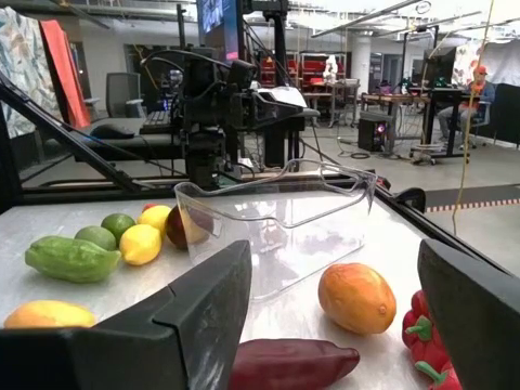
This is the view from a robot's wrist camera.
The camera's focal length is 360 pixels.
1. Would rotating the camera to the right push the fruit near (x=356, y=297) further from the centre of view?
no
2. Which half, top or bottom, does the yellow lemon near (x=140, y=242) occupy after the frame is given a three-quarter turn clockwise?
bottom
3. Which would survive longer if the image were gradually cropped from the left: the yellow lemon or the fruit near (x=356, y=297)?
the fruit
